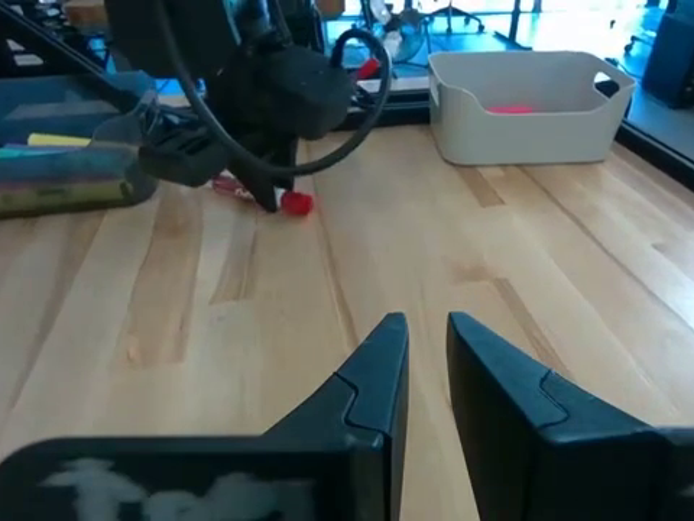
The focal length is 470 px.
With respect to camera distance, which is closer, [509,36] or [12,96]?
[12,96]

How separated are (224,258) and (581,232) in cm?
28.9

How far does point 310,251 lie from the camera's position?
14.75 inches

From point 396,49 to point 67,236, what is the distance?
3.394 m

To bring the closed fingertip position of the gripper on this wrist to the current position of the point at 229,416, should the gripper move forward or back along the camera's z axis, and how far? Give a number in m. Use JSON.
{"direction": "forward", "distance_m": 0.151}

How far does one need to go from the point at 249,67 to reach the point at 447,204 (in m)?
0.201

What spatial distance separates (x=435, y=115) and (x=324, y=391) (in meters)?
0.482

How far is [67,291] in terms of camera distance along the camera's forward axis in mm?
350

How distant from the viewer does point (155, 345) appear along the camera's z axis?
30.3cm

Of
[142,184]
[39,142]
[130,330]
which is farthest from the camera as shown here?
[39,142]

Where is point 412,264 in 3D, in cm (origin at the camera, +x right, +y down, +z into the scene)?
(5.0, 0.3, 35.4)

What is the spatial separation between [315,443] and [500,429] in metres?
0.045

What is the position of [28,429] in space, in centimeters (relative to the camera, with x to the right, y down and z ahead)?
(-16.5, 8.8, 26.1)

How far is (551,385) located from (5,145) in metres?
0.596

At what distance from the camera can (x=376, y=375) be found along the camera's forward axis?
0.242 ft

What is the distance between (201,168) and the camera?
32.1 centimetres

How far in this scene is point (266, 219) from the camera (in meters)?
0.416

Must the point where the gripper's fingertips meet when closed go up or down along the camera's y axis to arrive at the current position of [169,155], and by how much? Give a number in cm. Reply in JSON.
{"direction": "up", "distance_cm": 8.8}

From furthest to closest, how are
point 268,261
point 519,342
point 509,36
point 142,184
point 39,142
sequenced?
1. point 509,36
2. point 39,142
3. point 142,184
4. point 268,261
5. point 519,342

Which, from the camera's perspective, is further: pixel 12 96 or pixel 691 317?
pixel 12 96

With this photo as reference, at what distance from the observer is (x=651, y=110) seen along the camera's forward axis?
2788 mm

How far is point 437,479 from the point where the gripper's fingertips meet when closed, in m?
0.145

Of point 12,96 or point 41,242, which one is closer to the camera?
point 41,242

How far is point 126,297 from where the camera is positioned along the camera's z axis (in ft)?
1.121

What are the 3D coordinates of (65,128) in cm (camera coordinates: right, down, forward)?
(-29.0, -13.7, 51.2)

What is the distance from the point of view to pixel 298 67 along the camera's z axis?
0.331m

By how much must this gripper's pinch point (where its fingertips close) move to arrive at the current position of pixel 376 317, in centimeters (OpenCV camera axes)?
(-0.1, 2.0, 20.3)
